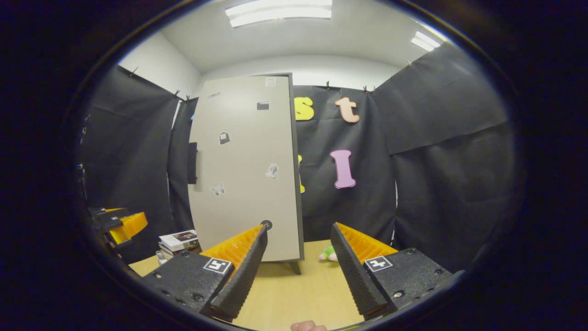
Q1. Quick one: depth of the point at 371,105? Use inches. Leave out the unit.
A1. 44.5

Q2. Quick one: depth of the point at 317,72? Use inches. Leave out the unit.
A2. 50.9

Q3. Quick one: depth of the point at 378,89? Use inches. Leave out the unit.
A3. 41.2

Q4. Quick one: depth of the point at 346,104? Use inches. Leave out the unit.
A4. 45.1

Q5. Quick one: depth of the point at 283,264? Use inches. Leave out the unit.
A5. 22.8

Q6. Quick one: depth of the point at 183,92? Use inches. Leave out the unit.
A6. 38.3

Q7. The point at 228,219 — depth? Use inches. Leave out the unit.
A7. 15.7

